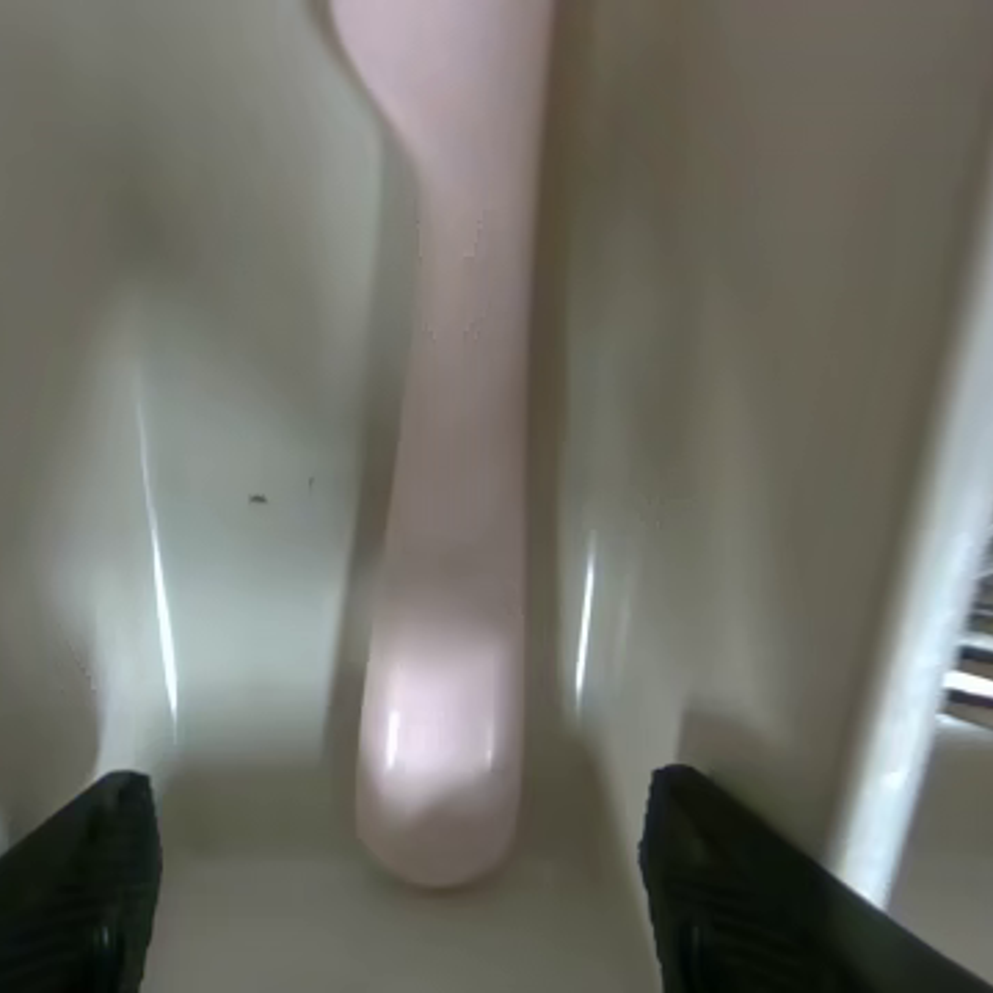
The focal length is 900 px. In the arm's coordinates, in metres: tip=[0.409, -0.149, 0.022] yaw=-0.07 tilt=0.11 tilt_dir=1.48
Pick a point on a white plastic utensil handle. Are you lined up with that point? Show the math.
White plastic utensil handle: pixel (445, 53)
Spot straight below the gripper: (402, 691)
Gap right in the picture ≈ 0.004 m
Gap up in the picture ≈ 0.075 m
Picture right, in the arm's axes = (cos(yaw), sin(yaw)) = (cos(-0.07), sin(-0.07)) = (0.998, -0.070)
Picture up, in the arm's axes = (-sin(yaw), cos(yaw)) = (0.070, 0.998)
Move = gap right × picture right + gap up × picture up = 0.004 × (0.998, -0.070) + 0.075 × (0.070, 0.998) = (0.009, 0.075) m
New position = tip + move = (0.409, -0.149) + (0.009, 0.075) = (0.418, -0.074) m
Distance to move = √(0.009² + 0.075²) = 0.076 m
Lined up (within 0.02 m)? 0.076 ≥ 0.02, so no
